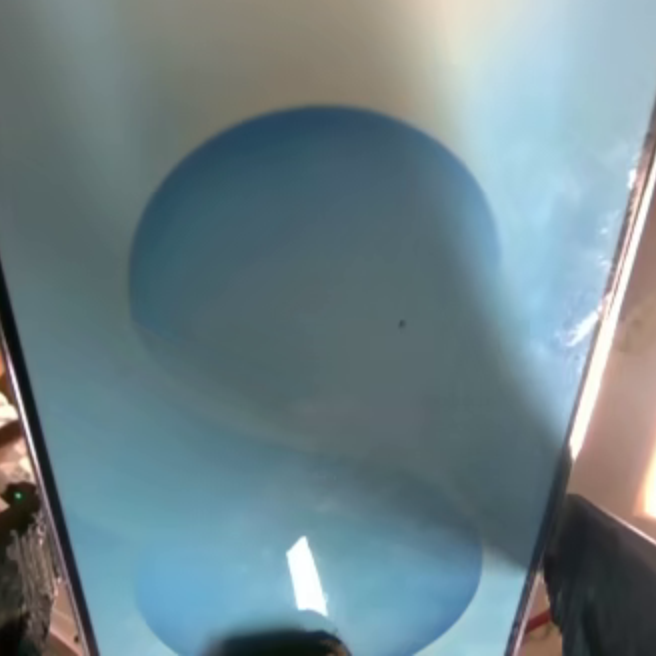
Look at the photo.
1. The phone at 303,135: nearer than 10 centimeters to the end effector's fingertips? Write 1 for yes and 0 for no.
1
